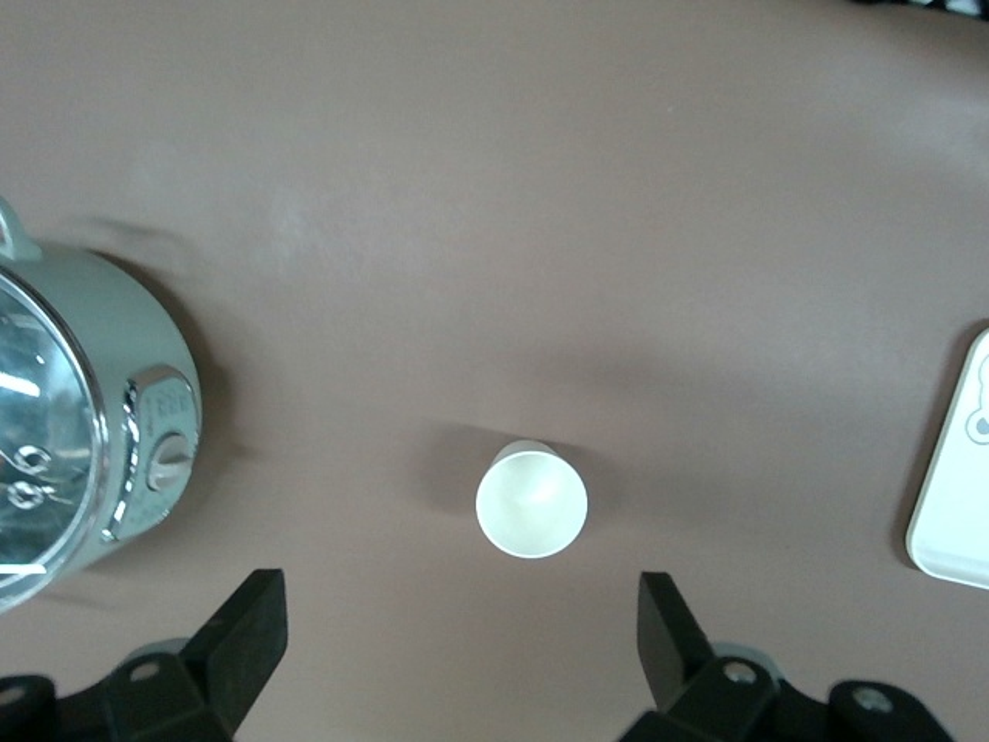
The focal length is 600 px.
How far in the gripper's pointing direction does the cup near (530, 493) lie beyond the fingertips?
10.3 inches

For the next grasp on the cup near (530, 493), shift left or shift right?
right

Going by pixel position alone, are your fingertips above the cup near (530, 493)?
no

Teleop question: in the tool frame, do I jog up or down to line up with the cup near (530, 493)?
down

